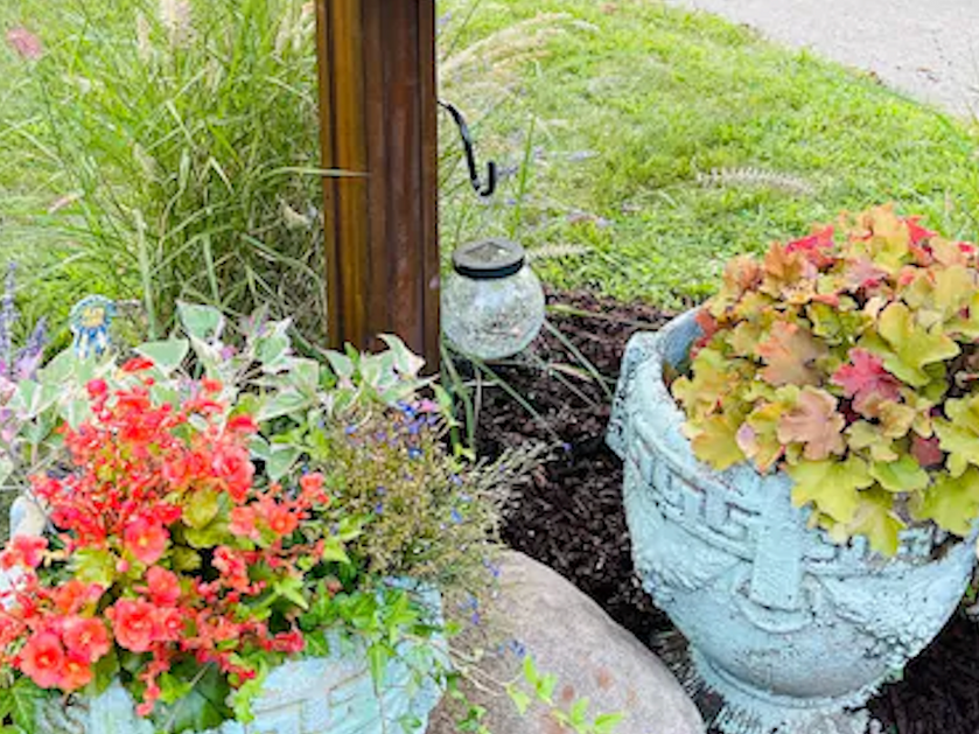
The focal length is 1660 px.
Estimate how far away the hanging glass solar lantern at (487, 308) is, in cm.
253.5
